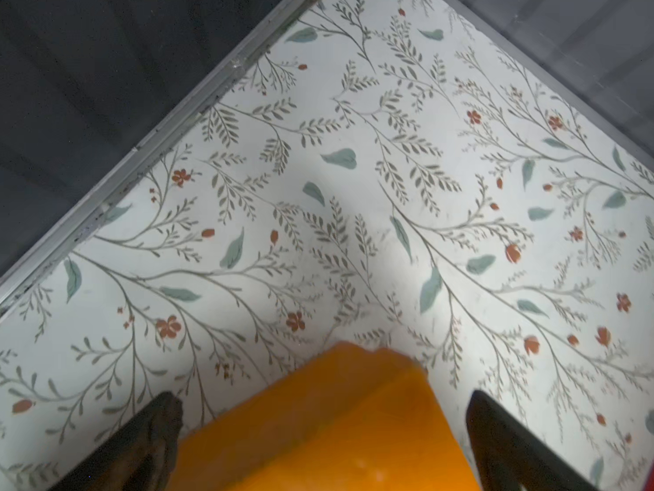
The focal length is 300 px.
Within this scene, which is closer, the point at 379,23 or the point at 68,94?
the point at 68,94

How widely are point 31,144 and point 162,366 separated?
0.536 feet

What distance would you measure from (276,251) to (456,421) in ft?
0.61

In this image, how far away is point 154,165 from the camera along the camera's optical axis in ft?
0.75

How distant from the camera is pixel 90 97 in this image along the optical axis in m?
0.20

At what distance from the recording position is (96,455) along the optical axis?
6.8 centimetres

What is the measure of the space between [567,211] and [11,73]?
43.3 centimetres

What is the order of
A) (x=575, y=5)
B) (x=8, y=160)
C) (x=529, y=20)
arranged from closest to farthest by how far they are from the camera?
1. (x=8, y=160)
2. (x=575, y=5)
3. (x=529, y=20)

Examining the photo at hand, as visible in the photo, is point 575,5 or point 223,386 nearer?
point 223,386

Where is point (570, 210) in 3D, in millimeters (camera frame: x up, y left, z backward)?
(32, -236, -292)

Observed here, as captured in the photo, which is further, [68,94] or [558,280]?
[558,280]

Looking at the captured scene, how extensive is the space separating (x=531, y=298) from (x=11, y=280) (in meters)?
0.42

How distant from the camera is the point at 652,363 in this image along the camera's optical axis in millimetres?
277

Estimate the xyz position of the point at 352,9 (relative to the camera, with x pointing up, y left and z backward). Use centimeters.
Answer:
(21.9, -2.5, -28.9)

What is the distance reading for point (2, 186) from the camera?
0.621ft

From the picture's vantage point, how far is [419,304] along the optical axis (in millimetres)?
248

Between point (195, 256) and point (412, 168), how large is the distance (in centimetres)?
19.8

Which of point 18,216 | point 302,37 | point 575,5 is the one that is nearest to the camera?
point 18,216

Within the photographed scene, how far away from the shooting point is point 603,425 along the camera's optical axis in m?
0.26

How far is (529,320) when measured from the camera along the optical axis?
0.26 metres

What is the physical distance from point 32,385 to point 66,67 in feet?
0.63

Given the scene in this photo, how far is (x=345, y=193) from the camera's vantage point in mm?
253

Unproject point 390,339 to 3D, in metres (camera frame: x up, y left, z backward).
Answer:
(-0.069, -0.050, -0.238)
